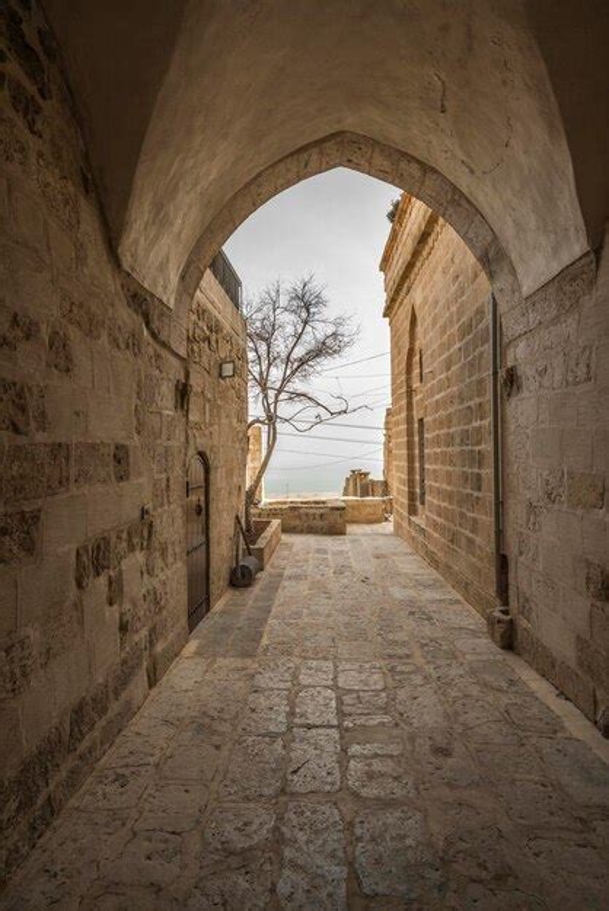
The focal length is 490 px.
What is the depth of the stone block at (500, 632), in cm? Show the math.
Opposite edges: (498, 607), (503, 650)
Real size ≈ 30.6 cm
Size in pixels = √((503 - 498)² + (650 - 607)²) = 43 px
Depth = focal length × real size / size in pixels = 490 × 30.6 / 43 = 348.7 cm
